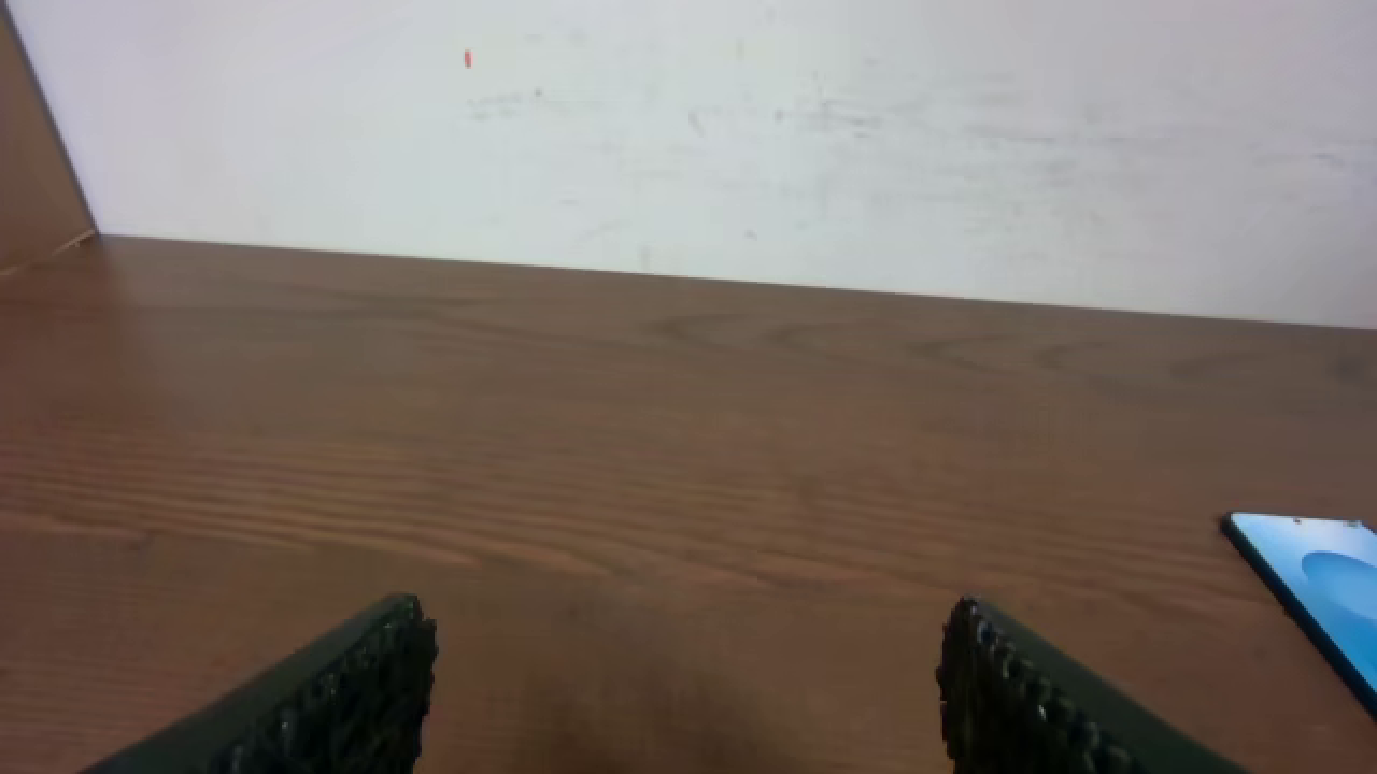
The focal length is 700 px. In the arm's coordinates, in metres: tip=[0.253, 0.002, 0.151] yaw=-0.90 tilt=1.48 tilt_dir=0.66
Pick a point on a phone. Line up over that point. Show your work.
Phone: at (1313, 555)
Where the gripper would land: below the picture
Error right in the picture ≈ 0.321 m
Error up in the picture ≈ 0.189 m
Picture right, in the arm's axes = (cos(yaw), sin(yaw)) = (cos(-0.90), sin(-0.90)) = (0.622, -0.783)
Picture up, in the arm's axes = (-sin(yaw), cos(yaw)) = (0.783, 0.622)
Move = error right × picture right + error up × picture up = 0.321 × (0.622, -0.783) + 0.189 × (0.783, 0.622) = (0.348, -0.134) m
New position = tip + move = (0.253, 0.002) + (0.348, -0.134) = (0.601, -0.132) m
Distance to move = √(0.348² + (-0.134)²) = 0.373 m
Lined up before moving (within 0.02 m)? 0.373 ≥ 0.02, so no
